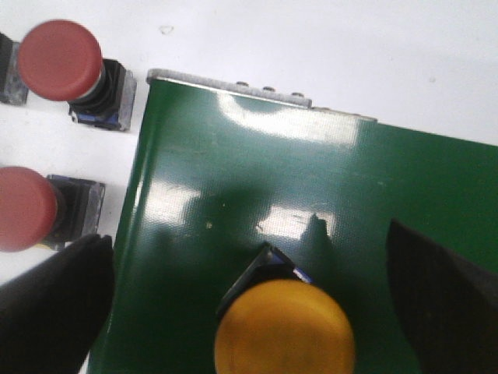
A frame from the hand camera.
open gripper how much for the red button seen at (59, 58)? About 3.7 cm
